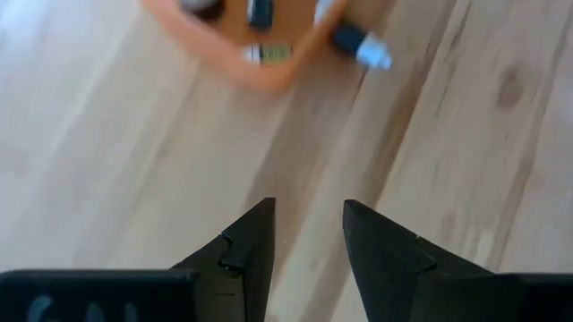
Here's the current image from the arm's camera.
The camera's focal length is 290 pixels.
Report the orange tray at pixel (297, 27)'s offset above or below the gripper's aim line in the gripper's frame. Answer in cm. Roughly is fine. In the gripper's frame, the vertical correction needed to align with the orange tray at pixel (297, 27) is 8 centimetres up.
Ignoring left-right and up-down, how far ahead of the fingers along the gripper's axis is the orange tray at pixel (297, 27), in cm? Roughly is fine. The orange tray at pixel (297, 27) lies ahead of the gripper tips, along the gripper axis, by 15 centimetres.
